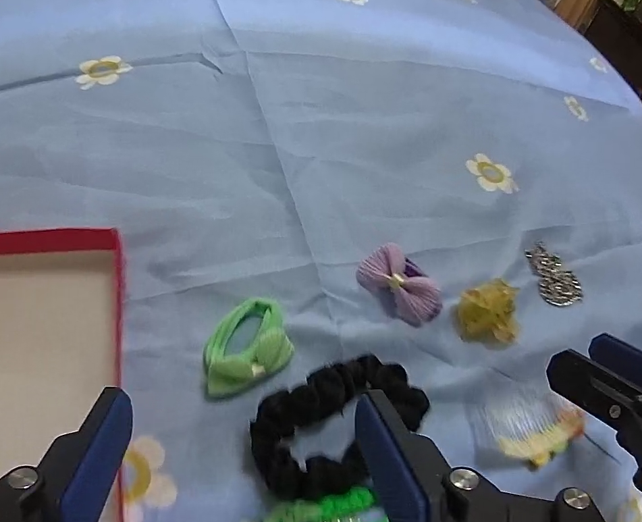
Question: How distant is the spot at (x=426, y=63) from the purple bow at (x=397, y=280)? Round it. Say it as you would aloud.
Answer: twenty-nine centimetres

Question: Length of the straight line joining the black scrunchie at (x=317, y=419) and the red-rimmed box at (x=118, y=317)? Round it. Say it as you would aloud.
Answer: ten centimetres

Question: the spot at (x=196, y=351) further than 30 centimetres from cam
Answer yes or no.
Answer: no

